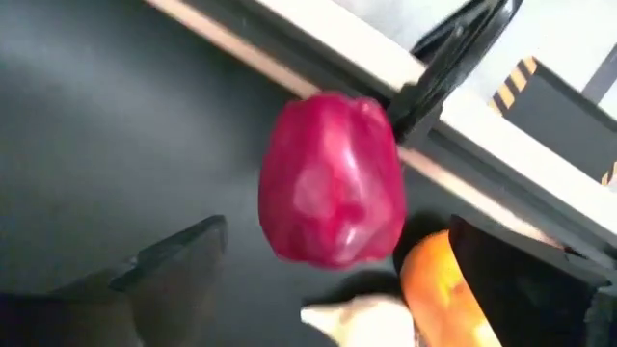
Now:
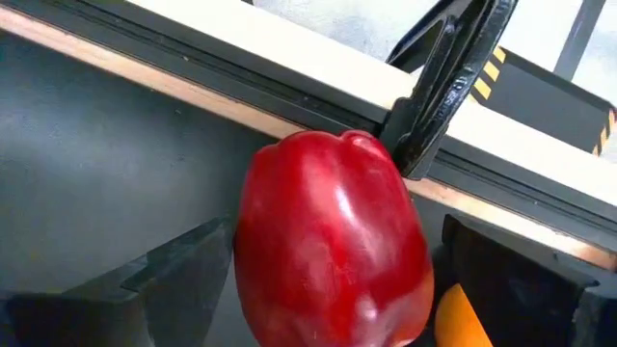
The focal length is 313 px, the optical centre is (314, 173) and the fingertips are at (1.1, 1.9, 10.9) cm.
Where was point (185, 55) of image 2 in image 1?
[244, 17]
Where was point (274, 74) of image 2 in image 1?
[311, 45]
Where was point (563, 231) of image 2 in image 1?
[521, 216]
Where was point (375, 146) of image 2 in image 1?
[380, 115]
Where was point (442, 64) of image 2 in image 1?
[446, 61]
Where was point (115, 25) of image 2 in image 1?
out of view
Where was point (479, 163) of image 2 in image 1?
[463, 147]
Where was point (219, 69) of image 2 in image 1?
[269, 34]
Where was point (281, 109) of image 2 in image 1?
[313, 75]
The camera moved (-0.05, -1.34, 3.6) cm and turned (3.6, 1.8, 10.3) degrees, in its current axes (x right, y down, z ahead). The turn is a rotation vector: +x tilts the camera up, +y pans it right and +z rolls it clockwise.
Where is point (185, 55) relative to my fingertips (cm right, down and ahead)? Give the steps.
Match in image 1: (244, 17)
Lens distortion: small
With the camera's turn undone = (244, 17) rotated by (-3.6, -1.8, -10.3) degrees = (211, 55)
Parallax in x = 211 - 185 = 26 px
Pixels from centre = 211 - 314 = -103 px
Depth = (focal length * move right - pixels from centre * move ahead) / parallax = (313 * (-0.05) - (-103) * 3.6) / 26 = (-15.65 - (-370.8)) / 26 = 355.15 / 26 = 13.7 cm
Right of the camera = (x - centre x) * depth / focal length = (185 - 314) * 13.7 / 313 = -5.6 cm
Down from the camera = (y - centre y) * depth / focal length = (55 - 173) * 13.7 / 313 = -5.2 cm
Offset = (right, down, depth) - fingertips = (-5.6, -5.2, 13.7) - (1.1, 1.9, 10.9) = (-6.7, -7.1, 2.8) cm
Between the fingers? no
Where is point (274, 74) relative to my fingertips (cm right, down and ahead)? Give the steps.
Match in image 1: (311, 45)
Lens distortion: small
With the camera's turn undone = (311, 45) rotated by (-3.6, -1.8, -10.3) degrees = (281, 70)
Parallax in x = 281 - 274 = 7 px, too small to triangulate
Depth ~ 13.4 cm
Right of the camera = (x - centre x) * depth / focal length = (274 - 314) * 13.4 / 313 = -1.7 cm
Down from the camera = (y - centre y) * depth / focal length = (74 - 173) * 13.4 / 313 = -4.2 cm
Offset = (right, down, depth) - fingertips = (-1.7, -4.2, 13.4) - (1.1, 1.9, 10.9) = (-2.8, -6.1, 2.5) cm
Between the fingers? no
